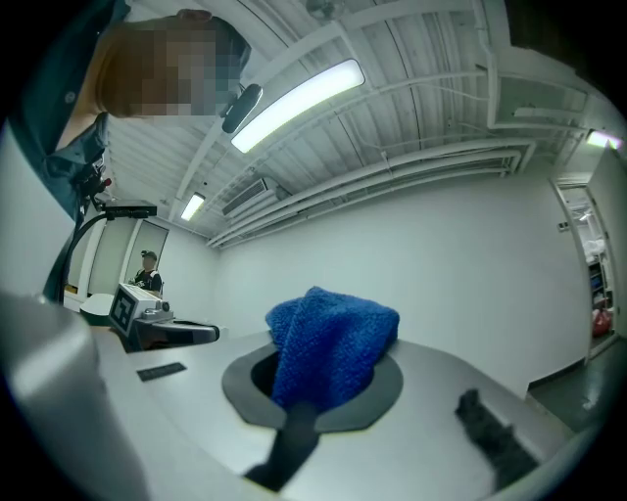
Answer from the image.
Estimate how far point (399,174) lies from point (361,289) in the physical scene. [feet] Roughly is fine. 4 feet
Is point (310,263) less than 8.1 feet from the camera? Yep
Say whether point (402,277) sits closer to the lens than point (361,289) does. Yep
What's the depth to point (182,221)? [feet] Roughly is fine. 9 feet
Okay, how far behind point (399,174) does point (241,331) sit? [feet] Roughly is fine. 4 feet
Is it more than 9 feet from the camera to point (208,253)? Yep
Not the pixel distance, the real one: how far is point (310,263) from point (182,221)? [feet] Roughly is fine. 11 feet
